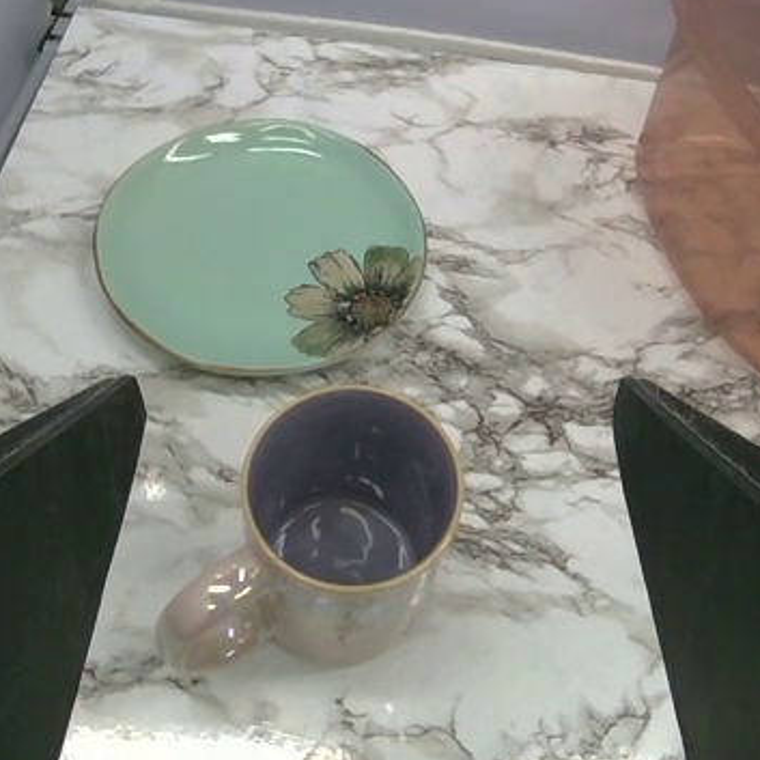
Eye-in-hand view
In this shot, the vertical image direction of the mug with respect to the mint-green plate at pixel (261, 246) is down.
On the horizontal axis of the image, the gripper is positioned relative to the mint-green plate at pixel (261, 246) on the right.
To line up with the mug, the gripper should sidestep left.
